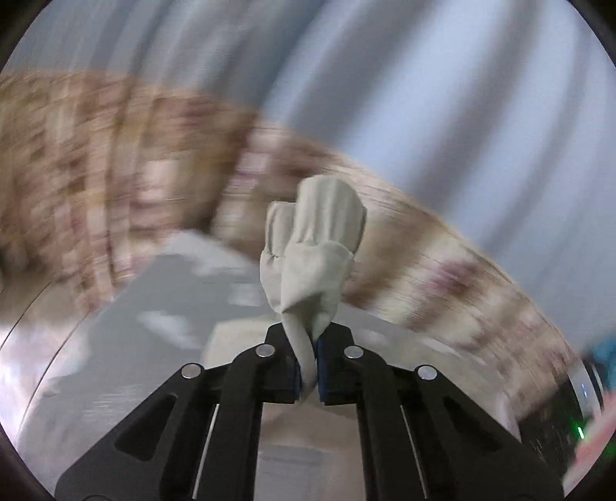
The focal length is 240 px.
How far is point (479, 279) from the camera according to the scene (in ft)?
1.794

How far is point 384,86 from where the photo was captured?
350 mm

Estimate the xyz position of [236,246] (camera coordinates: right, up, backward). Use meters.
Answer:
(-0.150, 0.000, -0.490)

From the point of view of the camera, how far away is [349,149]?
0.418m

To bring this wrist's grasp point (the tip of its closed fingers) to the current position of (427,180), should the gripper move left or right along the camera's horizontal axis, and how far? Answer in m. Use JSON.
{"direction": "right", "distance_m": 0.213}

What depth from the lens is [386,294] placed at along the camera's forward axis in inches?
23.83

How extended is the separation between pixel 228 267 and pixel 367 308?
41.4cm

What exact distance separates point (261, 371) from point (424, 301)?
56.6 cm

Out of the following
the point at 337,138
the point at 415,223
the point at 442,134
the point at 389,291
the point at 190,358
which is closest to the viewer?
the point at 190,358

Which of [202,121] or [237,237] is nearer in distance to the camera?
[202,121]

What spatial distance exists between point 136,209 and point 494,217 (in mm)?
767

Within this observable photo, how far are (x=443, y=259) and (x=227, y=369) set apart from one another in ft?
1.804

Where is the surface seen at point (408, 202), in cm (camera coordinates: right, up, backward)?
(17.6, 7.7, -38.7)

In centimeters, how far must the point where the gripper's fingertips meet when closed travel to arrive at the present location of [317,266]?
4.0

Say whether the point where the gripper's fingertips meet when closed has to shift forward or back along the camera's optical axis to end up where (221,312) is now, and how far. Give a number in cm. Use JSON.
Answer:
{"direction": "forward", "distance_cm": 19.8}

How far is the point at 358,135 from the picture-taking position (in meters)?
0.403

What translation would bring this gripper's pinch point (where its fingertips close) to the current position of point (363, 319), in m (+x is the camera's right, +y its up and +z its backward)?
(0.116, -0.116, -0.340)

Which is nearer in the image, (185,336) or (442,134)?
(185,336)

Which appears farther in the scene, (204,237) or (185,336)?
(204,237)

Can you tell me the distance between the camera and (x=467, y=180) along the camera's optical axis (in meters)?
0.418

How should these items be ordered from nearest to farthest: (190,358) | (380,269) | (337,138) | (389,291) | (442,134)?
(190,358), (442,134), (337,138), (380,269), (389,291)

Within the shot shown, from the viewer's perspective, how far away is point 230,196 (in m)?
0.430

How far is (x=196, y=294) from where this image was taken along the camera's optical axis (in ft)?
1.085

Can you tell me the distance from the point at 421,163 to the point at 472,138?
0.470ft

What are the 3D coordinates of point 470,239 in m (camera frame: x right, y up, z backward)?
(0.369, 0.017, -0.449)

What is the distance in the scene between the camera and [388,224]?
1.324 ft

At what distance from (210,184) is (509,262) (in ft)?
2.539
